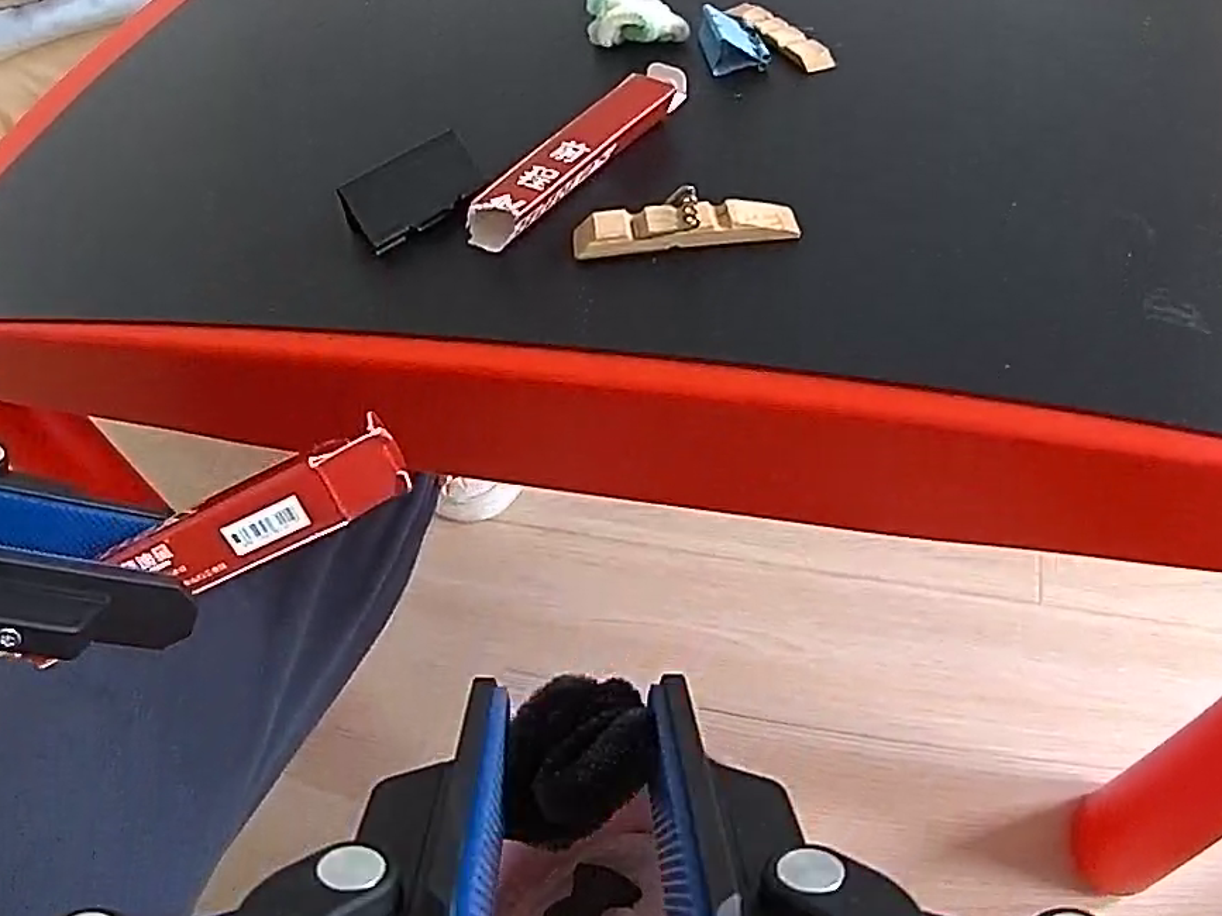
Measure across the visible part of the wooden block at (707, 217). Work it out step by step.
Real size ≈ 5.8 cm
Endpoints: (574, 230), (791, 210)
Size in pixels = √((791 - 574)² + (230 - 210)²) = 218 px
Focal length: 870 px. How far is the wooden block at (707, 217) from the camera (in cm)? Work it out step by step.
Depth = focal length × real size / size in pixels = 870 × 5.8 / 218 = 23.1 cm
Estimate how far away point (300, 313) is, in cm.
23.4
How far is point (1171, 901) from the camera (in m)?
0.471
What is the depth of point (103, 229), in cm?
29.1
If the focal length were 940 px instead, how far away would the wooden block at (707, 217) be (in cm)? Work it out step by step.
Depth = focal length × real size / size in pixels = 940 × 5.8 / 218 = 25.0 cm
